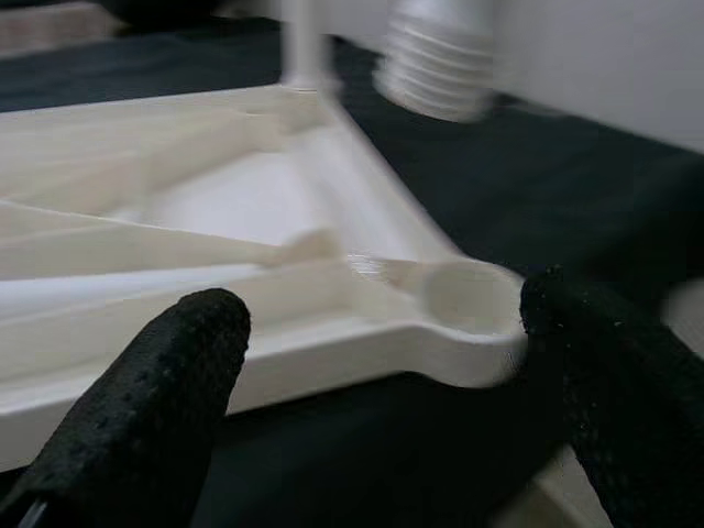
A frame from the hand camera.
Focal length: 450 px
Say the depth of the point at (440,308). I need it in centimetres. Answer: Approx. 20.9 centimetres.
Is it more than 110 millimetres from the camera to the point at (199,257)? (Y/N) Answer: Y.
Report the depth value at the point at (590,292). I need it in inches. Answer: Approx. 3.2 inches.
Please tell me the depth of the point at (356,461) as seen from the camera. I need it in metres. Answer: Approx. 0.189 metres.
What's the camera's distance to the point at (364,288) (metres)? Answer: Approx. 0.220 metres.
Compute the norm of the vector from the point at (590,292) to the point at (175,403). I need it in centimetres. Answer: Approx. 7.3 centimetres.
